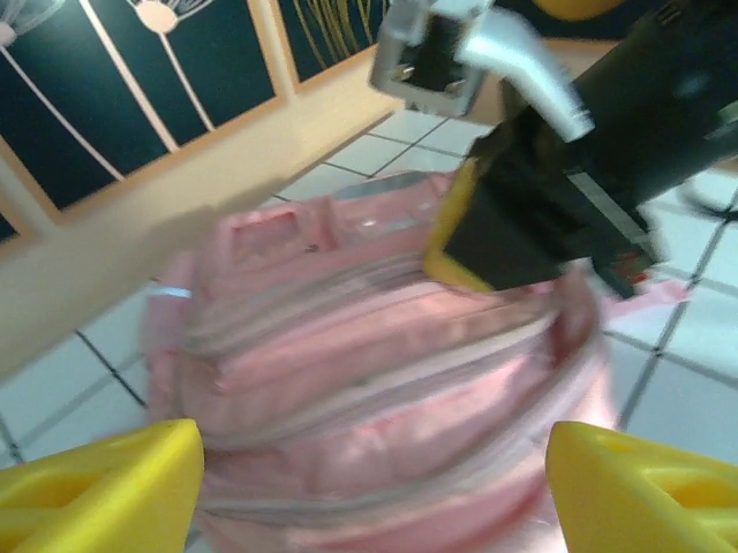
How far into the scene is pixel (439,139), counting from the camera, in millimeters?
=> roughly 691 mm
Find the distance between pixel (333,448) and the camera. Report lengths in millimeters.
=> roughly 235 mm
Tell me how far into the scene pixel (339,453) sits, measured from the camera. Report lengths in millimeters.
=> roughly 235 mm
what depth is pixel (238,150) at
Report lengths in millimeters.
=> roughly 612 mm
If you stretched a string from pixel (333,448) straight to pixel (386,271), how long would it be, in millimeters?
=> roughly 98 mm
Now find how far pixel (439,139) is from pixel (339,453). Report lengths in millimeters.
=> roughly 561 mm
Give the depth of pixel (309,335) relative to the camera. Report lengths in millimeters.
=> roughly 255 mm
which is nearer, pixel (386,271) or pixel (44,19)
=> pixel (386,271)
